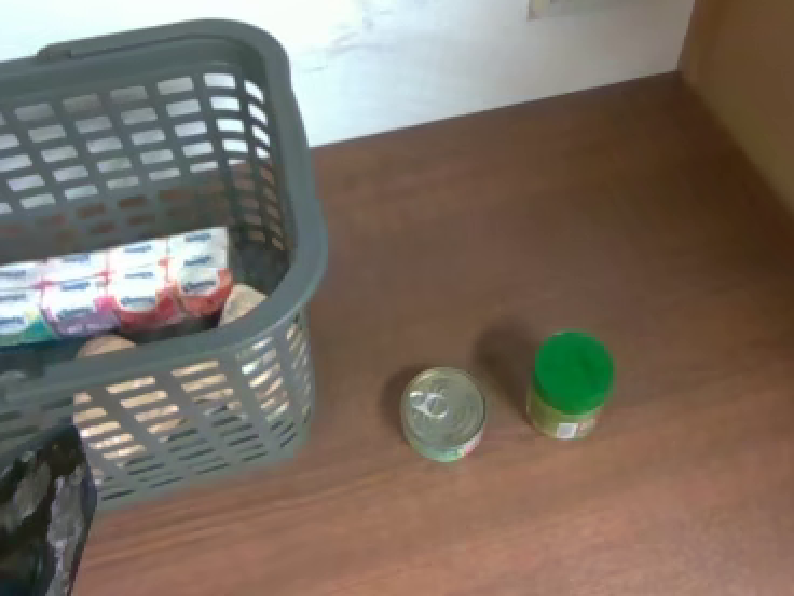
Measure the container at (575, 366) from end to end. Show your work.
True size: about 9.2 cm
Edge pixels: (561, 437), (581, 333)
Apparent size = sqrt((581 - 561)^2 + (437 - 333)^2) = 106 px
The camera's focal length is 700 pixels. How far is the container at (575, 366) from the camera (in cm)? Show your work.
Distance from the camera = focal length * true size / apparent size = 700 * 9.2 / 106 = 60.8 cm
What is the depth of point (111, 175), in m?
0.617
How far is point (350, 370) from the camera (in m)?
0.662
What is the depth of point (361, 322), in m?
0.695
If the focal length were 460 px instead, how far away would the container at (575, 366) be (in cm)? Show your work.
Distance from the camera = focal length * true size / apparent size = 460 * 9.2 / 106 = 39.9 cm
